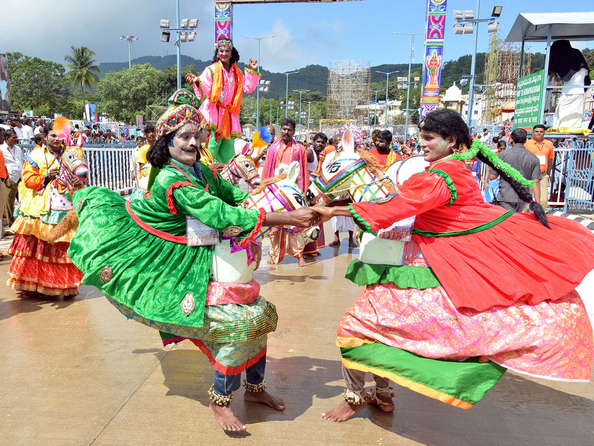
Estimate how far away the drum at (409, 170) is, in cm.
348.6
